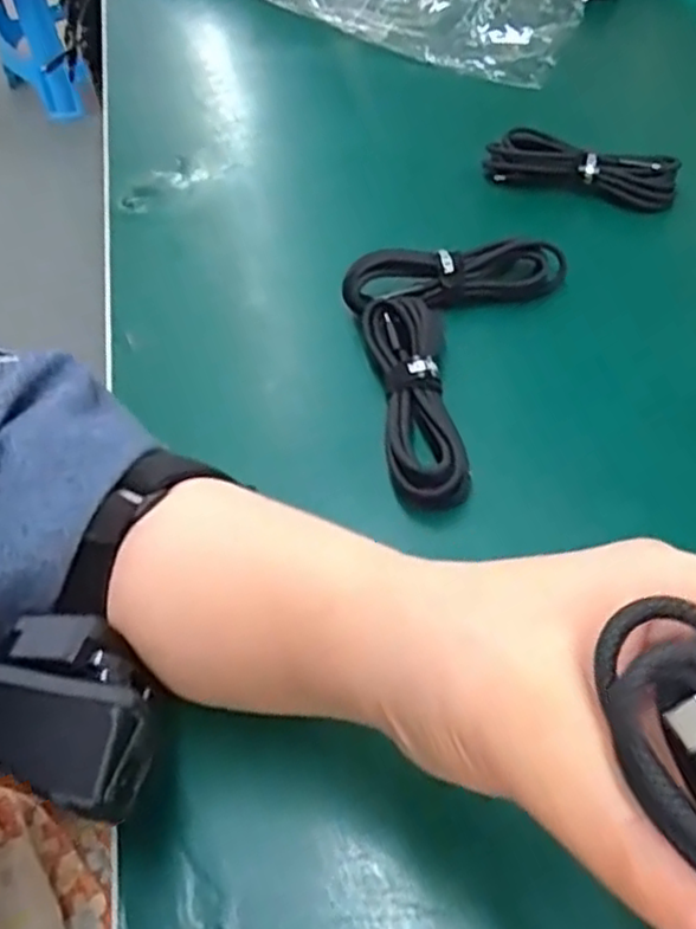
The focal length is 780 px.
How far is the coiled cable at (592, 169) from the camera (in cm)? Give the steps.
Endpoints: (486, 150), (676, 187)
Physical size ≈ 11.9 cm
Size in the image = √((676 − 486)² + (187 − 150)²) = 194 px
Depth = focal length × physical size / size in the image = 780 × 11.9 / 194 = 47.8 cm
